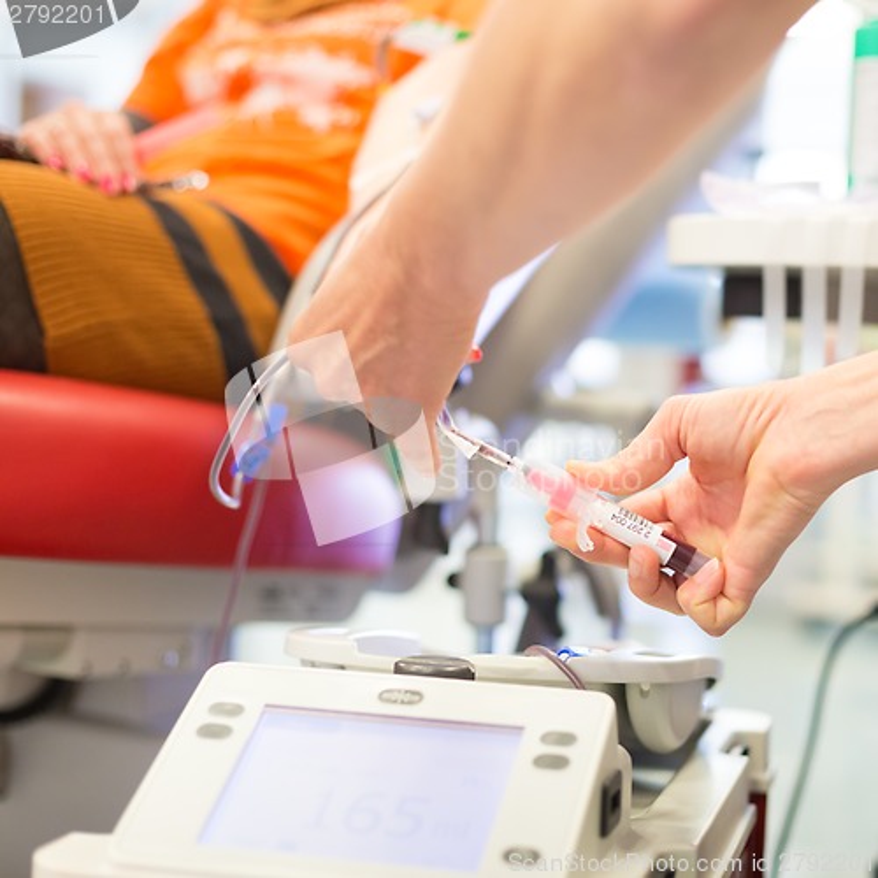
Of the syringe at x=583, y=504 and the label on syringe at x=631, y=529, the bigger one in real life is the syringe.
Judging from the image, the control button on device at x=436, y=666 is about 38 millimetres long.
The syringe at x=583, y=504 lies at a distance from the control button on device at x=436, y=666 of about 102 millimetres.
